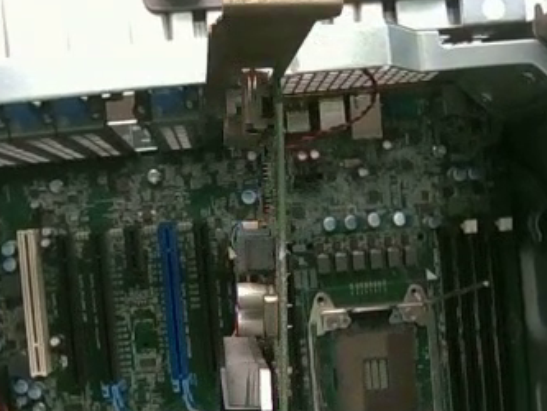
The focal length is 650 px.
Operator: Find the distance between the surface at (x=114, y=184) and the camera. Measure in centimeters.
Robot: Approx. 37.8 cm
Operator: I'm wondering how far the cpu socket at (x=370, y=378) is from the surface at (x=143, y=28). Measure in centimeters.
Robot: Approx. 25.4 cm
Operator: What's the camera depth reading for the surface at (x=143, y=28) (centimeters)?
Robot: Approx. 40.3 cm
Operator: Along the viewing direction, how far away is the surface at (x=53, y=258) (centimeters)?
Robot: Approx. 37.0 cm
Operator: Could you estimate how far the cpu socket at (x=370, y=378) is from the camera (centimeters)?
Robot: Approx. 38.3 cm
